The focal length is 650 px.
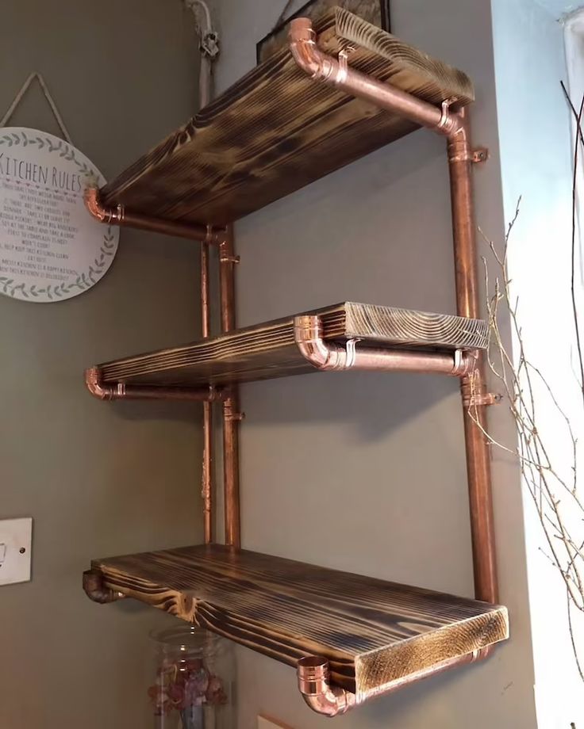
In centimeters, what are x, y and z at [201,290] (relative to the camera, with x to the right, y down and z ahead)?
(-18, -14, 125)

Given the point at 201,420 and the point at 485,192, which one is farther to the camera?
the point at 201,420

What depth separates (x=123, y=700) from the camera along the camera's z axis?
3.58 ft

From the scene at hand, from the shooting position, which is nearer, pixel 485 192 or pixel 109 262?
pixel 485 192

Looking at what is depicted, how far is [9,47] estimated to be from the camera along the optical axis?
1.08m

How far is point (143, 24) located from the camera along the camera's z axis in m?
1.24

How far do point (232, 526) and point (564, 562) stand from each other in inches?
22.8

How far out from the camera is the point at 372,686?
586mm

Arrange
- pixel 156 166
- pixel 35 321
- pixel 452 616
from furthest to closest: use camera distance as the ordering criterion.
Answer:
pixel 35 321, pixel 156 166, pixel 452 616

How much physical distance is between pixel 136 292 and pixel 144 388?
0.21 m

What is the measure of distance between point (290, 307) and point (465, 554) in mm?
481

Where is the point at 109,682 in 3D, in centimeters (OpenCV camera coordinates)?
(-31, 53, 108)

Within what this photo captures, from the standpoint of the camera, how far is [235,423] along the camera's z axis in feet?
3.80

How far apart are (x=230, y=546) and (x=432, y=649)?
0.56 metres

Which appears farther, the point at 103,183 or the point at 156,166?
the point at 103,183

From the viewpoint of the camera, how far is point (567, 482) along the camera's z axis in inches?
30.9

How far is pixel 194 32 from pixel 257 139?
594mm

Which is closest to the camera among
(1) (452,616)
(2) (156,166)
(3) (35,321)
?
(1) (452,616)

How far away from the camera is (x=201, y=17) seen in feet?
4.18

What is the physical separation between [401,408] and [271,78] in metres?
0.44

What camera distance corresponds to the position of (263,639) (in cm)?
67

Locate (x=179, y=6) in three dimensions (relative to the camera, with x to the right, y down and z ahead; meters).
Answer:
(-0.23, -0.72, 1.30)

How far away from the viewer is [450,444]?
2.59 ft
